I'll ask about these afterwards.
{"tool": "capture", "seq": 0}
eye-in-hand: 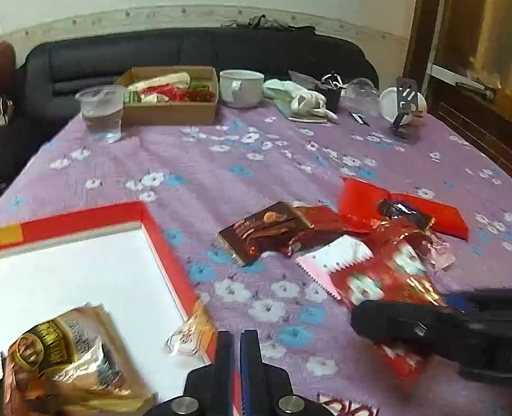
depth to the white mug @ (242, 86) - 576mm
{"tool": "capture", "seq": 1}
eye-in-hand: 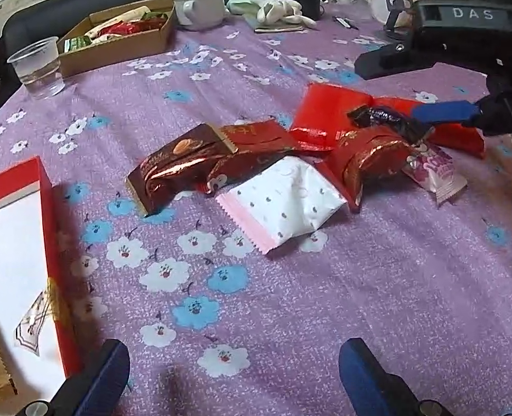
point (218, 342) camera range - 139mm
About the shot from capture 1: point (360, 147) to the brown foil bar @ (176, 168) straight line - 115mm
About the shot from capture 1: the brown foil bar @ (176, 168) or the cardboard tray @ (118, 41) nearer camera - the brown foil bar
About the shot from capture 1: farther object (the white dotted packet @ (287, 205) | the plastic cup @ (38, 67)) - the plastic cup
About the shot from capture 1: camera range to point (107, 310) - 151mm
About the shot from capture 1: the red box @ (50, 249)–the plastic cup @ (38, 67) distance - 324mm
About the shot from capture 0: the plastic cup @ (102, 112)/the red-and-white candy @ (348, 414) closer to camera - the red-and-white candy
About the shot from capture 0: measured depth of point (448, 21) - 1265mm
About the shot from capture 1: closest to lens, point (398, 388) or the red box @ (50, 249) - point (398, 388)
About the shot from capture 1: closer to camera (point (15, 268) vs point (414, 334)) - point (414, 334)
